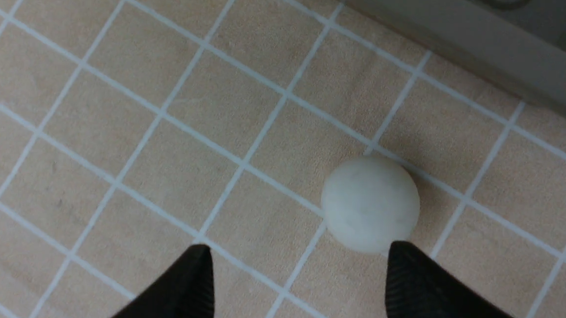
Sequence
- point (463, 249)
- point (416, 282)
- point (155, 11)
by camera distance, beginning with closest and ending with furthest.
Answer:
point (416, 282) → point (463, 249) → point (155, 11)

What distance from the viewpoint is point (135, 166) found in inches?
8.45

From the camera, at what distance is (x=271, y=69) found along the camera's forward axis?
21.5 centimetres

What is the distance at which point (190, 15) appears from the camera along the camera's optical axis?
221 mm

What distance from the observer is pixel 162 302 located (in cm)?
8.6

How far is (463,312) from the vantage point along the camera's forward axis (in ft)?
0.261

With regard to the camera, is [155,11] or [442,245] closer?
[442,245]

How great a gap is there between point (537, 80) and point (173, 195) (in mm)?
157

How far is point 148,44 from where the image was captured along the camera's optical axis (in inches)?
8.68

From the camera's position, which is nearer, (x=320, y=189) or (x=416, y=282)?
(x=416, y=282)

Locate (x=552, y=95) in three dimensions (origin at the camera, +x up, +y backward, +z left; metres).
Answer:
(0.016, -0.115, -0.070)

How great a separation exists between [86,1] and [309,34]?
0.373 feet

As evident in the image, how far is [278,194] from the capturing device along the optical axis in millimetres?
208

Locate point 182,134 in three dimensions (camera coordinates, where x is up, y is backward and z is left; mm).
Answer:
(12, -215, 48)

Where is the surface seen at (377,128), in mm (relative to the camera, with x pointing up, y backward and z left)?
(14, -208, -44)

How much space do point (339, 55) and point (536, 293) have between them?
0.138 meters

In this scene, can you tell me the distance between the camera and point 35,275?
0.213 metres

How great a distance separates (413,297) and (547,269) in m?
0.136

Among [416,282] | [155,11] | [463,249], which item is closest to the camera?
[416,282]

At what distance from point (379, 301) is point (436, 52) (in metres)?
0.116

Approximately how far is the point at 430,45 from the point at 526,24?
4.7 cm

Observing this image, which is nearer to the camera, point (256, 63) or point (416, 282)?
point (416, 282)

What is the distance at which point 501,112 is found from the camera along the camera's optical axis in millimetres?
205
